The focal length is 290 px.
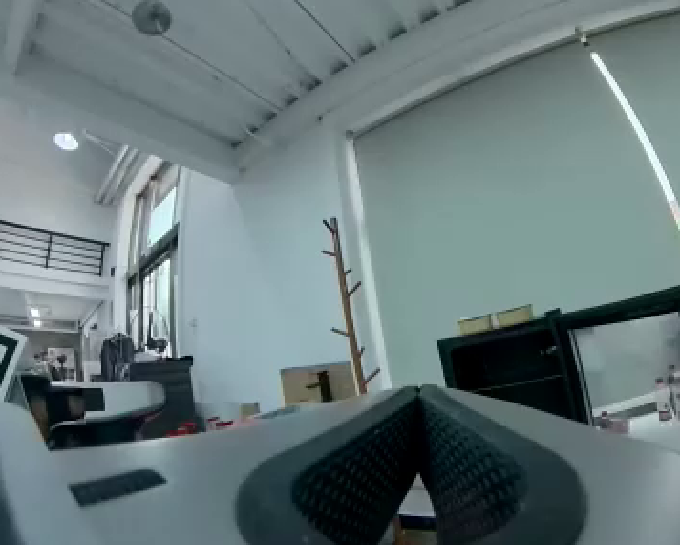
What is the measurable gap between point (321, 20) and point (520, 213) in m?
1.654

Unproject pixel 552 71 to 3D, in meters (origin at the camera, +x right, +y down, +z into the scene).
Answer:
(1.161, -1.184, 1.133)

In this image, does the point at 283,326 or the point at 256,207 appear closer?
the point at 283,326

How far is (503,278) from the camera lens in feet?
4.276

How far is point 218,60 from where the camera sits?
1691 mm

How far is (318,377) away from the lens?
5.276 ft

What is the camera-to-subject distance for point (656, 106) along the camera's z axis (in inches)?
29.88

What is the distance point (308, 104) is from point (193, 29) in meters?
0.931

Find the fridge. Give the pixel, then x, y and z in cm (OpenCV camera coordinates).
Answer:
(518, 366), at (49.6, 28.4, 70.6)

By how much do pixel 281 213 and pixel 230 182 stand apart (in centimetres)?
93.1

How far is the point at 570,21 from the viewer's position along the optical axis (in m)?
0.954

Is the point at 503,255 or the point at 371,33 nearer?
the point at 503,255

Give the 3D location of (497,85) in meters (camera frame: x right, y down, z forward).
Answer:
(0.893, -1.150, 1.357)

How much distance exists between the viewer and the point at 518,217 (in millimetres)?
1263

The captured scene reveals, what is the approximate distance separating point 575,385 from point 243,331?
224.0 centimetres

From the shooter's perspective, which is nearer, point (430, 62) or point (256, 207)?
point (430, 62)

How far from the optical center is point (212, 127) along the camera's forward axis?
7.719ft

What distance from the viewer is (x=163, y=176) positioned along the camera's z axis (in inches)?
209.28
